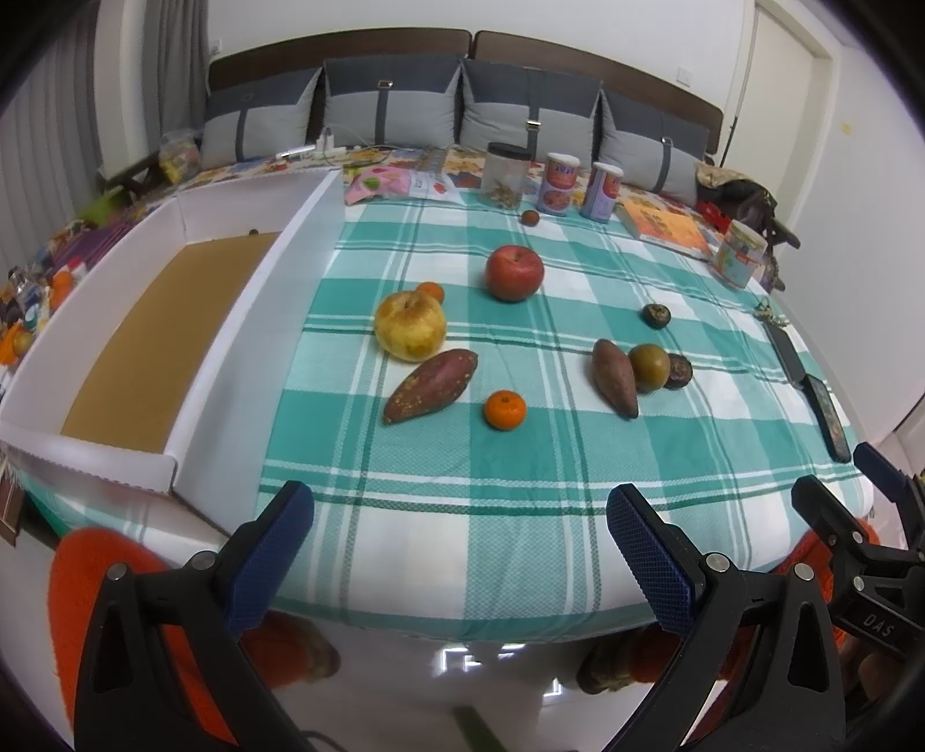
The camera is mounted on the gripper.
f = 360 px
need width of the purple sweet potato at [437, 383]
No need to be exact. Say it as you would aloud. Four centimetres.
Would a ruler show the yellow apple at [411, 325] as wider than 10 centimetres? No.
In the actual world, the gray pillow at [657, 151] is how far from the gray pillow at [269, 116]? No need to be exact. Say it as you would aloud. One hundred sixty-four centimetres.
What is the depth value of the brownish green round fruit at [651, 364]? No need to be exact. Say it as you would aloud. Thirty-one centimetres.
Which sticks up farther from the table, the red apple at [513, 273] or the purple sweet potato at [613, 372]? The red apple.
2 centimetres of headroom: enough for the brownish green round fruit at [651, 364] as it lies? No.
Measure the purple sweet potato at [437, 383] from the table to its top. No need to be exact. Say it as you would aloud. Four centimetres.
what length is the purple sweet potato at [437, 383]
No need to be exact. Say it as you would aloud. Nine centimetres.
